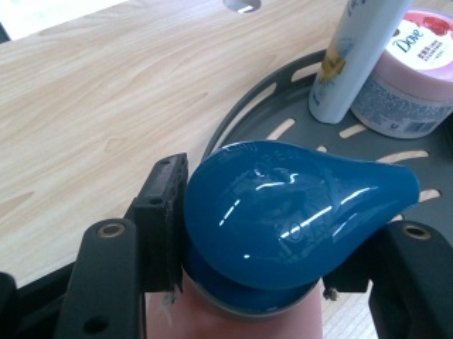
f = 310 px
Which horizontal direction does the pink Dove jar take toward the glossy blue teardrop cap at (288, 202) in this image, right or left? Left
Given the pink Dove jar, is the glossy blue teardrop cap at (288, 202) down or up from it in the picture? Down
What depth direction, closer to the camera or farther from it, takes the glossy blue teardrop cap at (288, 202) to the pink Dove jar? Farther
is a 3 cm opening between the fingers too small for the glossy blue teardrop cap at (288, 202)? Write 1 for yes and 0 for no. 1
